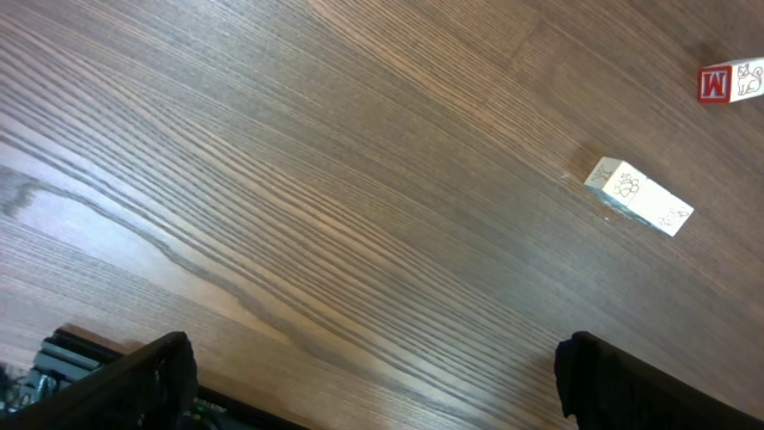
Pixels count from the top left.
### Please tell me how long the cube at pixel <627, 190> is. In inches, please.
Approx. 3.7 in.

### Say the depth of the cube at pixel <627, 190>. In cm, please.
Approx. 33.4 cm.

